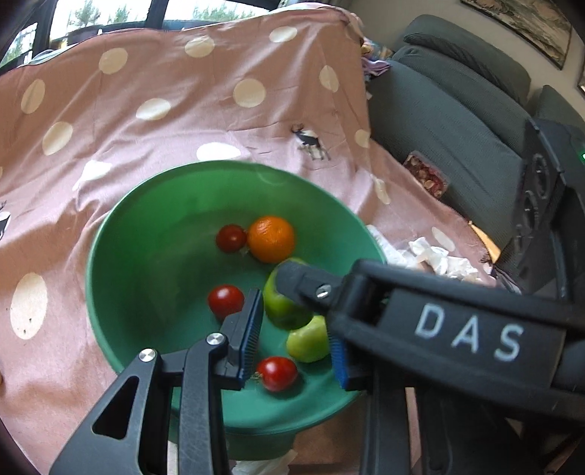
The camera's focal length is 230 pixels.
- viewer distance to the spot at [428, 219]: 18 in
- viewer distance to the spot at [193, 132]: 14 in
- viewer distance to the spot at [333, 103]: 18 in
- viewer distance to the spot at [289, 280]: 4 in
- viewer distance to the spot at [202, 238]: 8 in
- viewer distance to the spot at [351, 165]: 18 in
